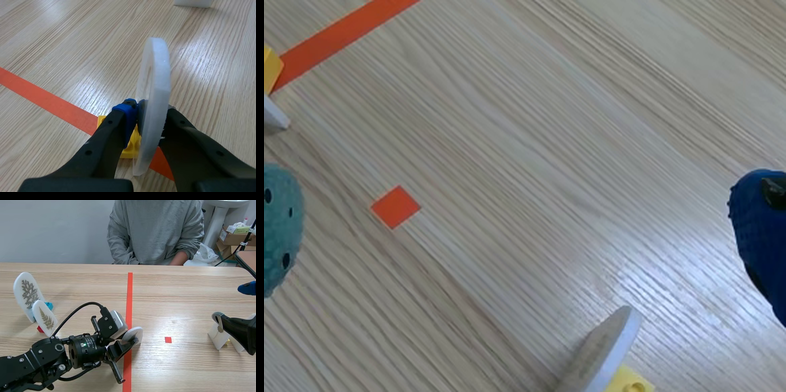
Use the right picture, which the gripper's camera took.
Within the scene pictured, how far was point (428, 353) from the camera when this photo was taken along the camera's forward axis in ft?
0.877

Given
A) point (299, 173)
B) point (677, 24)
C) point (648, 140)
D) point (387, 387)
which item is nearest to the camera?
point (387, 387)

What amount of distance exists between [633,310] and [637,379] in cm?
6.3

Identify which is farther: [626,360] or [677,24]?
[677,24]

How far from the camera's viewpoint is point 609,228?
0.302 m

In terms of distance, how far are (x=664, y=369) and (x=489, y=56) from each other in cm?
21.8

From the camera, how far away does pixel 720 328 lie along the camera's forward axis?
11.14 inches

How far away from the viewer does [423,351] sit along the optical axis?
26.7 cm

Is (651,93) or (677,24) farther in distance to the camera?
(677,24)

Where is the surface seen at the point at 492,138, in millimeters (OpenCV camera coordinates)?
(-19, -35, 320)

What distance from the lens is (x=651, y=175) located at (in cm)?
31.8

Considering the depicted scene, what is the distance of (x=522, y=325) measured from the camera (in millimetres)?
276

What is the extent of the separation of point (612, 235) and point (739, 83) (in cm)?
15.2

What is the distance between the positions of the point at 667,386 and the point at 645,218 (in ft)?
0.302

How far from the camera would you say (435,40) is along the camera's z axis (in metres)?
0.346

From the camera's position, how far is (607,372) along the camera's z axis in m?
0.186

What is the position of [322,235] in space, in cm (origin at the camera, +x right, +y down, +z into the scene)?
(-10.7, 2.0, 28.7)

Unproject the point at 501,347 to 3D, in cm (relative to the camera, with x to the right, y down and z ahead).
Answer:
(-1.1, 7.7, 27.1)

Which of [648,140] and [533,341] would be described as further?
[648,140]

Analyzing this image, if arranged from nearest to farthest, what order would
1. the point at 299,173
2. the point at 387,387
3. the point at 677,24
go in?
the point at 387,387, the point at 299,173, the point at 677,24

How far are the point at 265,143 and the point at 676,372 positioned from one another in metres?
0.258

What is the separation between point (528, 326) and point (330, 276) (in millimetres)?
105

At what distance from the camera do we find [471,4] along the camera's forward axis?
0.361m
